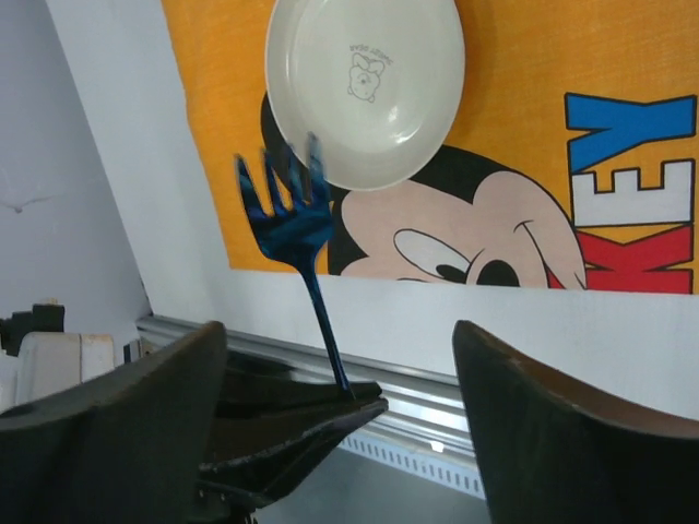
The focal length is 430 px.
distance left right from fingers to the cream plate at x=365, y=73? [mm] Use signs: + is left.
-19

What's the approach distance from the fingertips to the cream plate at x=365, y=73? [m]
0.291

